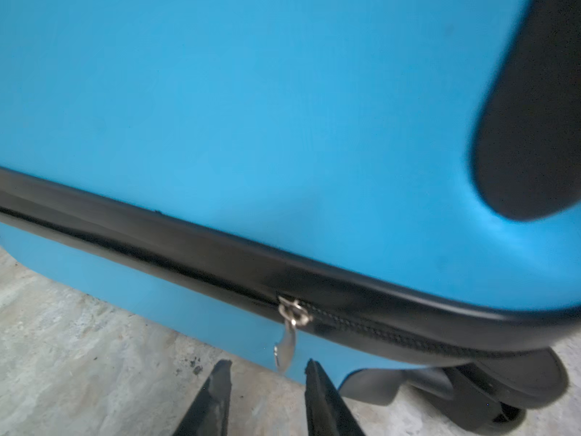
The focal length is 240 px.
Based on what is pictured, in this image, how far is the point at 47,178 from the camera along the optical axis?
0.083 m

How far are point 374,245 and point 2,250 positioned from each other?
37.4cm

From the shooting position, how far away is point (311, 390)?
0.080 meters

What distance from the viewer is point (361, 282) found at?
0.069m

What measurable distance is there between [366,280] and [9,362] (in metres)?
0.254

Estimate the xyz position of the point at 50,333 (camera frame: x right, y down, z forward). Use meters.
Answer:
(-0.189, 0.085, 0.170)

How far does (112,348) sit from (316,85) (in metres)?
0.213

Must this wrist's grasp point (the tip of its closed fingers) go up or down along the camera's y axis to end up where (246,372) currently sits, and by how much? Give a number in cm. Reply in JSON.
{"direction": "down", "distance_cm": 4.2}

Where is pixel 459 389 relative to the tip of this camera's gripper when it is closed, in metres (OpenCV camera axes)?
(0.096, 0.027, 0.039)

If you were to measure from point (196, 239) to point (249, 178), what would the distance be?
0.095ft

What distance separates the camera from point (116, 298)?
16.0cm

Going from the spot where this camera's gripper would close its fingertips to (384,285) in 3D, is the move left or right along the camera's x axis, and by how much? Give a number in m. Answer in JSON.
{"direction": "right", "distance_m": 0.035}

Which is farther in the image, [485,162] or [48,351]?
[48,351]

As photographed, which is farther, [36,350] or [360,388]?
[36,350]

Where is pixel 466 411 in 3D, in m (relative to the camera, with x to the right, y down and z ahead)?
(0.092, 0.095, 0.133)

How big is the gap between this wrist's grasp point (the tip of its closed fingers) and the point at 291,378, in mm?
60

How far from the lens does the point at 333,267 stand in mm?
71

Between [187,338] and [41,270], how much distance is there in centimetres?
13.2

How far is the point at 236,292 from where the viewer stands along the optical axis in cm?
9.2

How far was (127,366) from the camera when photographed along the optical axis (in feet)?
0.513

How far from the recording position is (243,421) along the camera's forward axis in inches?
5.43

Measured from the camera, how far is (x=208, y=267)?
0.084 metres

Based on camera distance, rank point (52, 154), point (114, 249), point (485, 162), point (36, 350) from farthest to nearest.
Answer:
point (36, 350) > point (114, 249) > point (52, 154) > point (485, 162)

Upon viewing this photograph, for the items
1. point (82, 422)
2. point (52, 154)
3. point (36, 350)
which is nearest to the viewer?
point (52, 154)

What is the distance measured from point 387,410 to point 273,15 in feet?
0.607

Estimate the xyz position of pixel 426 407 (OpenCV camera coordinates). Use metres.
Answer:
(0.082, 0.107, 0.150)
